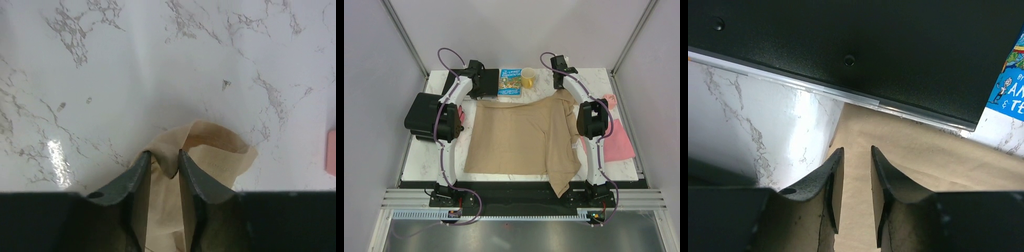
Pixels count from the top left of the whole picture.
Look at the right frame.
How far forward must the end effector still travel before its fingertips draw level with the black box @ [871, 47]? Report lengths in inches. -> 2.1
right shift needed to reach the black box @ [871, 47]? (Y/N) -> Y
